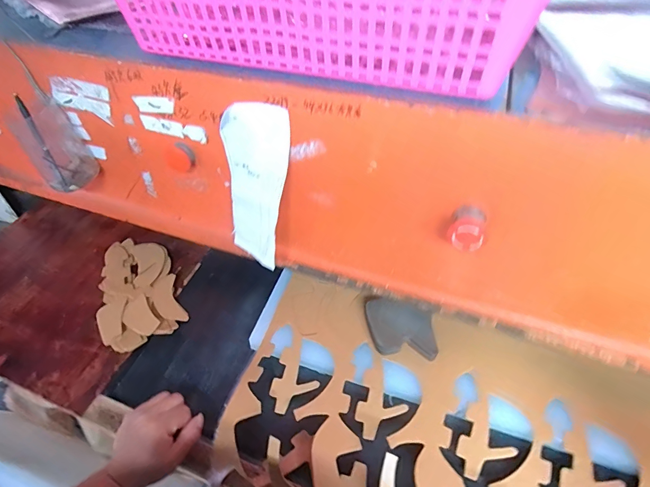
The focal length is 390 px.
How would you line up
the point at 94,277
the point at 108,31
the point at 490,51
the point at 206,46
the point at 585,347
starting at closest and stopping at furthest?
the point at 490,51
the point at 206,46
the point at 585,347
the point at 108,31
the point at 94,277

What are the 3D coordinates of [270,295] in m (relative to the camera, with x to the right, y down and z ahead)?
(-0.085, 0.079, 0.598)

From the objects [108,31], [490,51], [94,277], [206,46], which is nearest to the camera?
[490,51]

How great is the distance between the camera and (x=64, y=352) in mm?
562

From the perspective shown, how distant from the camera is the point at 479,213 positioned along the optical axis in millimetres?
417

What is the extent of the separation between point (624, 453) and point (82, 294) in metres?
0.768

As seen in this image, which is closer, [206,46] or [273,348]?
[206,46]

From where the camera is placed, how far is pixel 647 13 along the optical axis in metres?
0.543

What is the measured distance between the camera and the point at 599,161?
13.81 inches

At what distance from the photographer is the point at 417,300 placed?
1.744ft

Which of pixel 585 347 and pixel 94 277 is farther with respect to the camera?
pixel 94 277

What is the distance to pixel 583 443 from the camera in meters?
0.465

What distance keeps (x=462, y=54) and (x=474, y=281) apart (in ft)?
0.849

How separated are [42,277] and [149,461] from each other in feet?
1.428

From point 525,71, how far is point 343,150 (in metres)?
0.211

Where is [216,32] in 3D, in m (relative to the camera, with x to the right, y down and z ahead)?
(-0.117, -0.228, 0.415)

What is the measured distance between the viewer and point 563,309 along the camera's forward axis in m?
0.466

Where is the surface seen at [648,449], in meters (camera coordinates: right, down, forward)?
(0.351, 0.225, 0.456)

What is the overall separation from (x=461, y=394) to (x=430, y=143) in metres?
0.309

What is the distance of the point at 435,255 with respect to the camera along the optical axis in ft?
1.594

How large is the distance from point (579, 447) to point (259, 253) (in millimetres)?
433

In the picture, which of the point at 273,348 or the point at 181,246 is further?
the point at 181,246

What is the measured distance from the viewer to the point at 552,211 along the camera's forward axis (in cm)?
39.6
